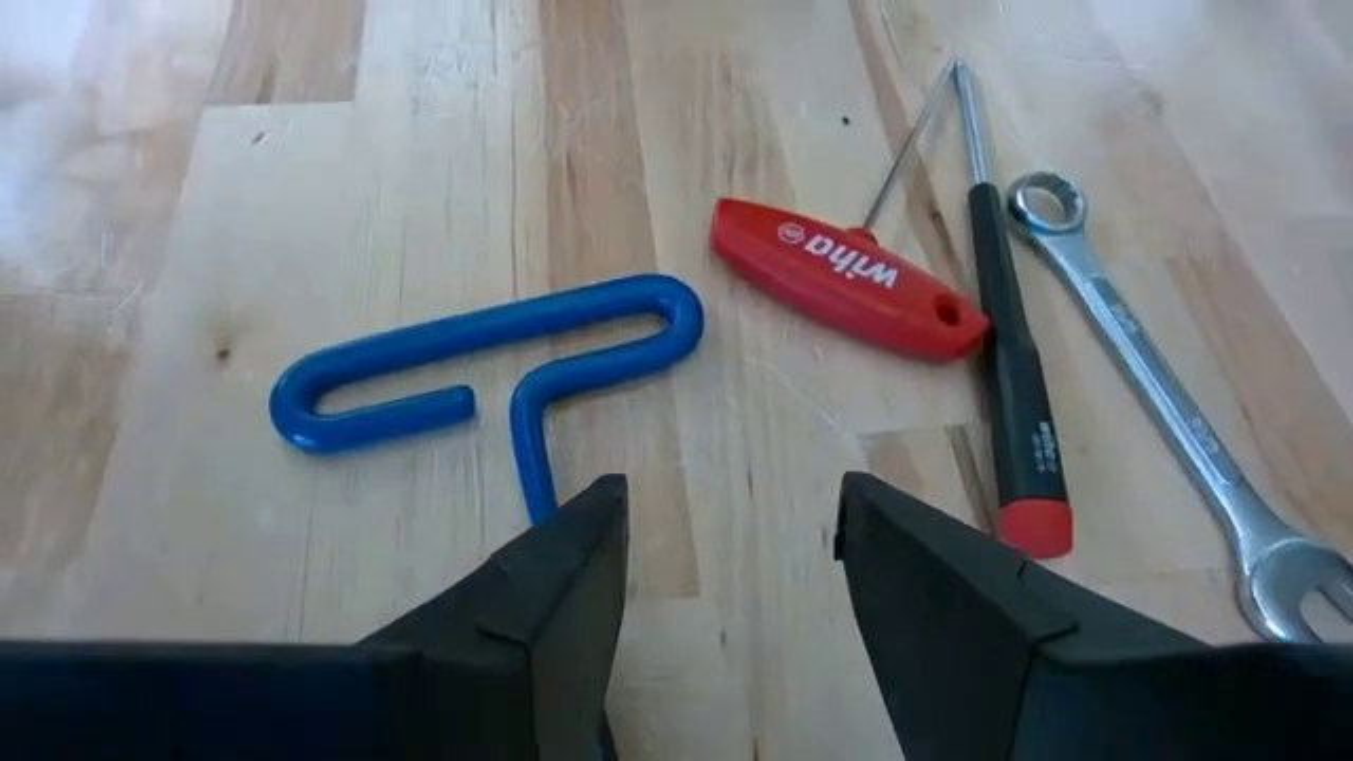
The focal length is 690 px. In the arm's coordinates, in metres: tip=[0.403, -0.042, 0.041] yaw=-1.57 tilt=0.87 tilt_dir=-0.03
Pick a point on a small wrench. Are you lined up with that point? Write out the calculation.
Small wrench: at (1294, 567)
Going straight down, the gripper lands at: (721, 578)
Error right in the image: about 0.131 m
Error up in the image: about 0.004 m
Image right, in the arm's axes = (cos(yaw), sin(yaw)) = (cos(-1.57), sin(-1.57)) = (0.001, -1.000)
Image up, in the arm's axes = (-sin(yaw), cos(yaw)) = (1.000, 0.001)
Move = error right * image right + error up * image up = 0.131 * (0.001, -1.000) + 0.004 * (1.000, 0.001) = (0.004, -0.131) m
Goal = tip + move = (0.403, -0.042) + (0.004, -0.131) = (0.407, -0.173) m
Length of the move = sqrt(0.004^2 + (-0.131)^2) = 0.131 m
Lined up (within 0.02 m)? 0.131 >= 0.02, so no
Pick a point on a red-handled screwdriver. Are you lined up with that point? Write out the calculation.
Red-handled screwdriver: at (819, 265)
Going straight down, the gripper lands at: (721, 578)
Error right in the image: about 0.026 m
Error up in the image: about 0.074 m
Image right, in the arm's axes = (cos(yaw), sin(yaw)) = (cos(-1.57), sin(-1.57)) = (0.001, -1.000)
Image up, in the arm's axes = (-sin(yaw), cos(yaw)) = (1.000, 0.001)
Move = error right * image right + error up * image up = 0.026 * (0.001, -1.000) + 0.074 * (1.000, 0.001) = (0.074, -0.026) m
Goal = tip + move = (0.403, -0.042) + (0.074, -0.026) = (0.477, -0.068) m
Length of the move = sqrt(0.074^2 + (-0.026)^2) = 0.078 m
Lined up (within 0.02 m)? 0.078 >= 0.02, so no
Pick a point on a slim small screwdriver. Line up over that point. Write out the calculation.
Slim small screwdriver: at (1026, 453)
Going straight down, the gripper lands at: (721, 578)
Error right in the image: about 0.069 m
Error up in the image: about 0.026 m
Image right, in the arm's axes = (cos(yaw), sin(yaw)) = (cos(-1.57), sin(-1.57)) = (0.001, -1.000)
Image up, in the arm's axes = (-sin(yaw), cos(yaw)) = (1.000, 0.001)
Move = error right * image right + error up * image up = 0.069 * (0.001, -1.000) + 0.026 * (1.000, 0.001) = (0.026, -0.069) m
Goal = tip + move = (0.403, -0.042) + (0.026, -0.069) = (0.429, -0.111) m
Length of the move = sqrt(0.026^2 + (-0.069)^2) = 0.074 m
Lined up before moving (within 0.02 m)? 0.074 >= 0.02, so no
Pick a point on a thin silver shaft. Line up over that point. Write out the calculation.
Thin silver shaft: at (937, 91)
Going straight down, the gripper lands at: (721, 578)
Error right in the image: about 0.077 m
Error up in the image: about 0.161 m
Image right, in the arm's axes = (cos(yaw), sin(yaw)) = (cos(-1.57), sin(-1.57)) = (0.001, -1.000)
Image up, in the arm's axes = (-sin(yaw), cos(yaw)) = (1.000, 0.001)
Move = error right * image right + error up * image up = 0.077 * (0.001, -1.000) + 0.161 * (1.000, 0.001) = (0.161, -0.077) m
Goal = tip + move = (0.403, -0.042) + (0.161, -0.077) = (0.564, -0.119) m
Length of the move = sqrt(0.161^2 + (-0.077)^2) = 0.178 m
Lined up before moving (within 0.02 m)? 0.178 >= 0.02, so no
